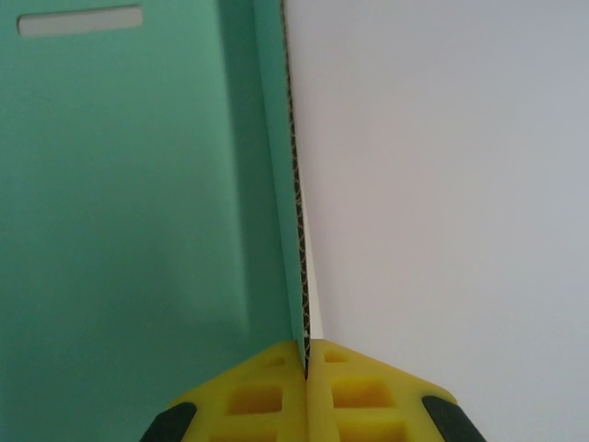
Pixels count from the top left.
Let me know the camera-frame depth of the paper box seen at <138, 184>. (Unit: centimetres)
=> 10.4 centimetres
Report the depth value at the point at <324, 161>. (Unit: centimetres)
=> 43.1 centimetres
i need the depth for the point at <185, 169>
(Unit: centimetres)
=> 10.6 centimetres
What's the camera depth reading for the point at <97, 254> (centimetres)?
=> 10.3 centimetres
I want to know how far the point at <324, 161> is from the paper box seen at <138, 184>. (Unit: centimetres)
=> 34.1 centimetres
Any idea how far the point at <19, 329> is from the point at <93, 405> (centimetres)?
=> 3.0 centimetres
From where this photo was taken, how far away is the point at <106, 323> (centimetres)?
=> 10.3 centimetres
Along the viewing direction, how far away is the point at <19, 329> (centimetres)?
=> 10.1 centimetres
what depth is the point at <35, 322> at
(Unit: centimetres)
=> 10.2 centimetres
